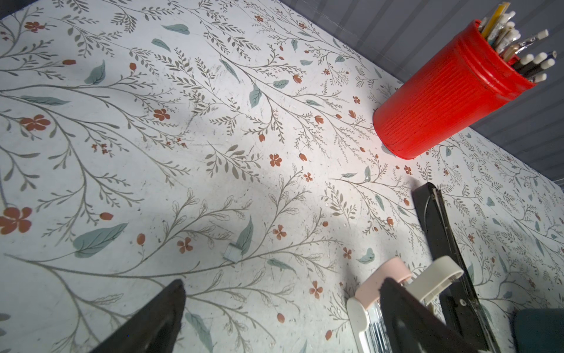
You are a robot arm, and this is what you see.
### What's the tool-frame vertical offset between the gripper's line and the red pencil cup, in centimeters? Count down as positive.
-7.6

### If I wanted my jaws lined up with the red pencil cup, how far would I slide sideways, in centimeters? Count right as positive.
21.9

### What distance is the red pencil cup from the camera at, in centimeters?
23.0

